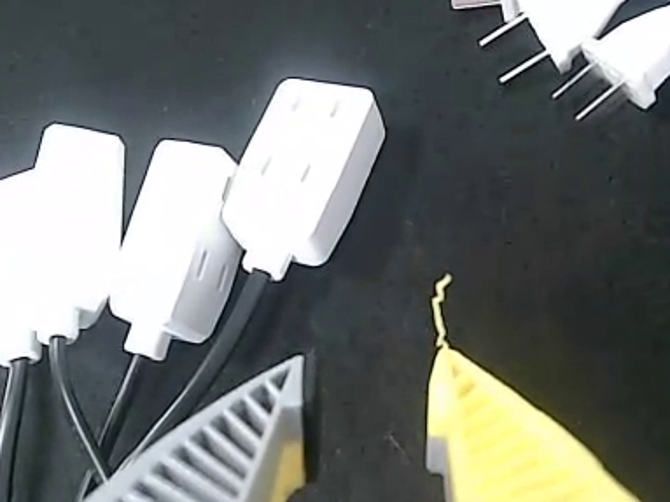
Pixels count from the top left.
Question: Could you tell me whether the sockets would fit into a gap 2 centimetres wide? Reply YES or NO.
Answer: NO

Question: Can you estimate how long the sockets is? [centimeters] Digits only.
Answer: 5.8

